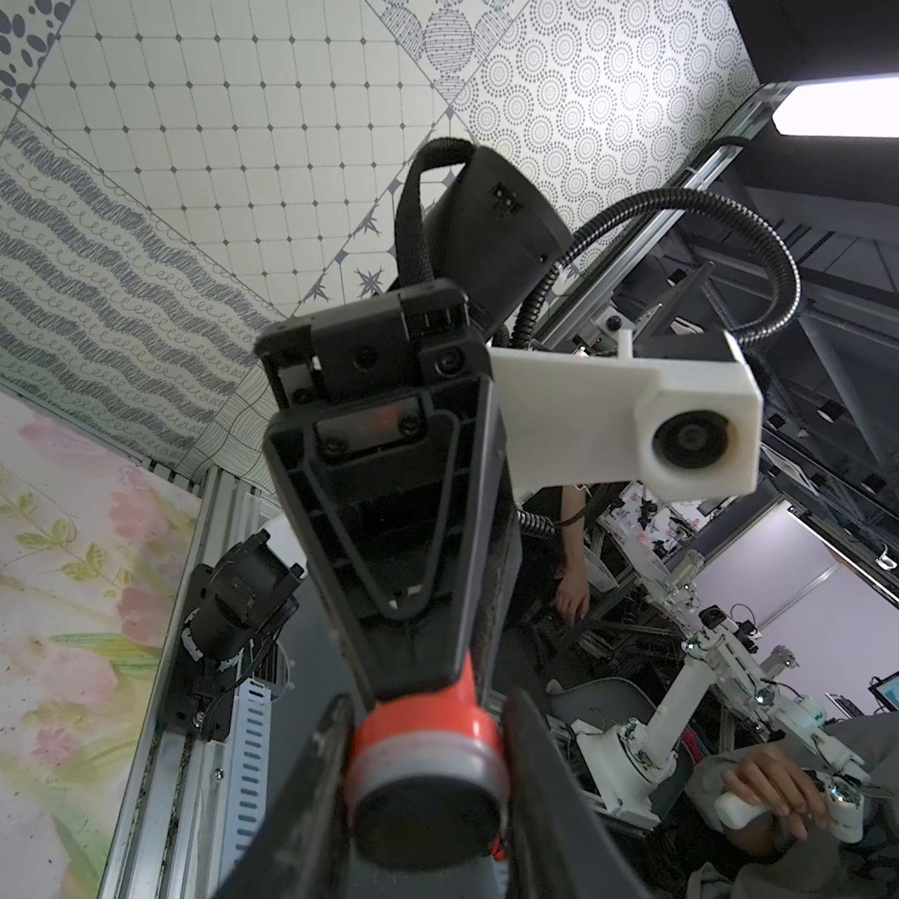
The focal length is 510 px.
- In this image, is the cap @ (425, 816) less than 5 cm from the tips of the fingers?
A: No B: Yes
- B
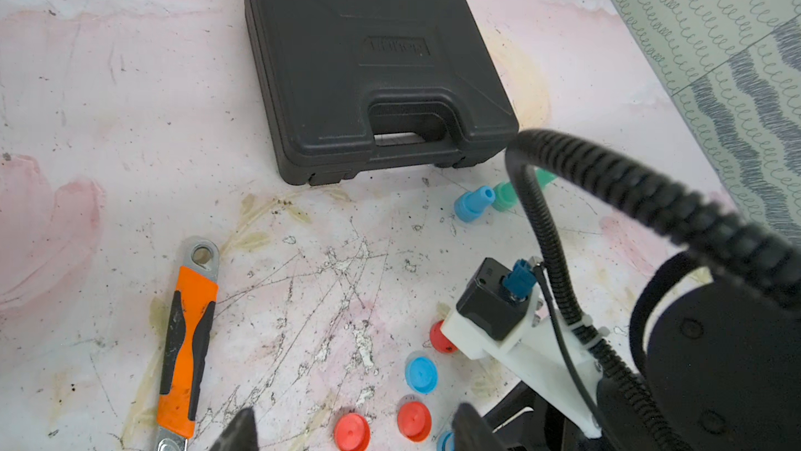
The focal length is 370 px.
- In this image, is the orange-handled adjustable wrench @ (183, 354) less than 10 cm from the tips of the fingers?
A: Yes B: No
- B
